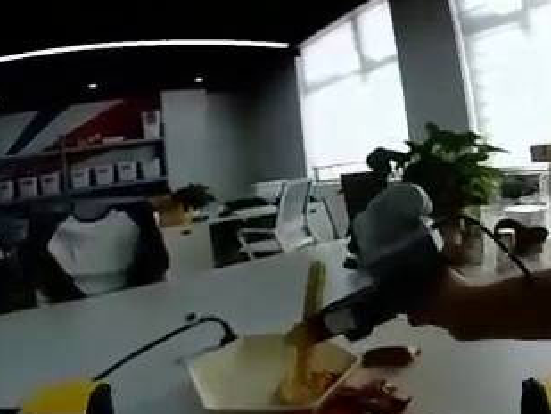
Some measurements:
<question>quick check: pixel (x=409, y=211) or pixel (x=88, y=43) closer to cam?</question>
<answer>Pixel (x=409, y=211).</answer>
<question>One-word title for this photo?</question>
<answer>Office</answer>
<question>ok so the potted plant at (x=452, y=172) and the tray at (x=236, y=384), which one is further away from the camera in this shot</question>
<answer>The potted plant.</answer>
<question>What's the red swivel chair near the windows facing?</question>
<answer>The swivel chair near the windows is white or light grey, not red.</answer>
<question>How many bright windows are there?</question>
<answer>There are two bright windows.</answer>
